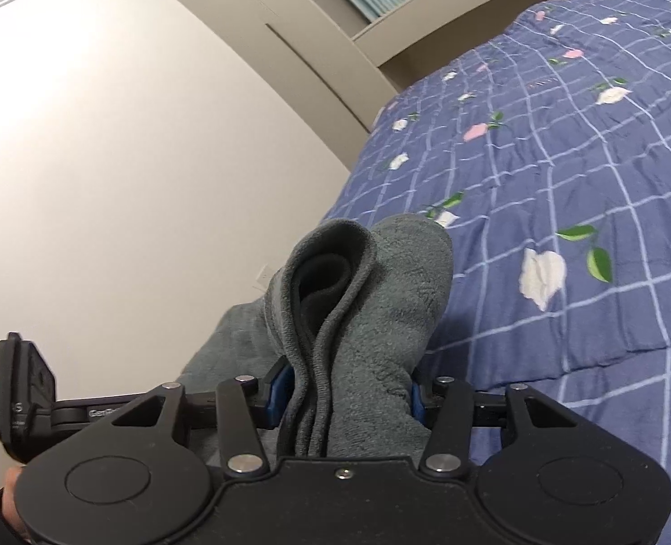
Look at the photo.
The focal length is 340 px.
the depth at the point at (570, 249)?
19.6 cm
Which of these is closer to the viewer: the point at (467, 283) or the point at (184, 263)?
the point at (467, 283)
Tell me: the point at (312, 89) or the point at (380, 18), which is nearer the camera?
the point at (380, 18)
